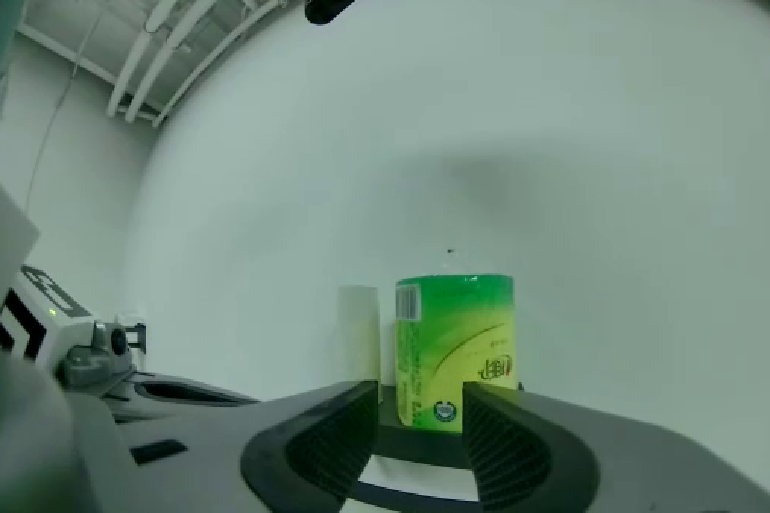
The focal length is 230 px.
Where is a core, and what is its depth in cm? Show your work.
Location: (356, 333)
Edge pixels: (339, 334), (379, 333)
Apparent size = √((379 - 339)² + (334 - 333)²) = 40 px
True size ≈ 3.1 cm
Distance = focal length × true size / apparent size = 230 × 3.1 / 40 = 17.8 cm
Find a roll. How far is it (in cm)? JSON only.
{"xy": [453, 348], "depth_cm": 12.3}
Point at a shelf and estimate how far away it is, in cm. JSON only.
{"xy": [419, 442], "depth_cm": 11.8}
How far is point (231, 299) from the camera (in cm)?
31.6
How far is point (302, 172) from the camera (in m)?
0.312
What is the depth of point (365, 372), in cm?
16.8
